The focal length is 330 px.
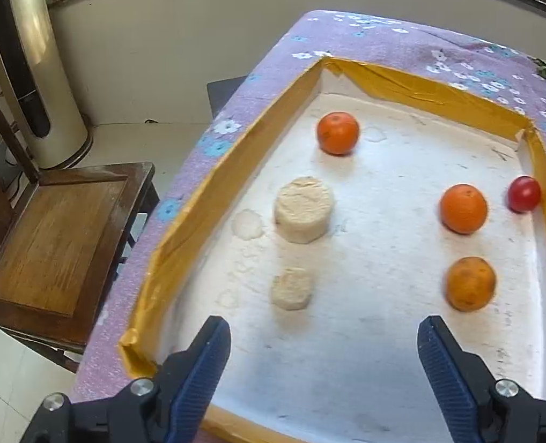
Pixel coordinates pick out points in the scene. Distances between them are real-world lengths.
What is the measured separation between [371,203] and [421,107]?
0.482 feet

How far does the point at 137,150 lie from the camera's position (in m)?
1.574

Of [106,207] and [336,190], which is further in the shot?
[106,207]

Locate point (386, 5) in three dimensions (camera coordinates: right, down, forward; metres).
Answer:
(0.393, -0.826, 0.992)

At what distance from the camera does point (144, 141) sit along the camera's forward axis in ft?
5.320

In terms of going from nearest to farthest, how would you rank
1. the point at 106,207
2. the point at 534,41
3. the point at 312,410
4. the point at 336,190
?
the point at 312,410
the point at 336,190
the point at 106,207
the point at 534,41

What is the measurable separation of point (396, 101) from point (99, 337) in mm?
324

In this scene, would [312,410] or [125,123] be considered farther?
[125,123]

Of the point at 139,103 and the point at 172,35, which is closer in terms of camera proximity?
the point at 172,35

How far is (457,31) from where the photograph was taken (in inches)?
38.24

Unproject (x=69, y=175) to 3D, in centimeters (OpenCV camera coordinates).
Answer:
(-52.1, -11.9, 71.8)

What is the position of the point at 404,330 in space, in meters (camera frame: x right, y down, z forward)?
(0.070, 0.060, 0.162)

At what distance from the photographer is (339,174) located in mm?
242

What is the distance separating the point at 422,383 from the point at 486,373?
86mm

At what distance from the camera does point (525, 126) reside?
0.803 ft

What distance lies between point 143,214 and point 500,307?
813mm

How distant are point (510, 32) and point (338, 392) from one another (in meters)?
1.417

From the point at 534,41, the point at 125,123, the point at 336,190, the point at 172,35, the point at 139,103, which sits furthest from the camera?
the point at 125,123

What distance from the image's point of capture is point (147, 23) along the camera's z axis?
48.99 inches

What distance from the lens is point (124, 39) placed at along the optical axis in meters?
1.317

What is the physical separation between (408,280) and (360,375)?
2.60 inches

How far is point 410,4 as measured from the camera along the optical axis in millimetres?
961

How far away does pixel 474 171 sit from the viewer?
9.64 inches
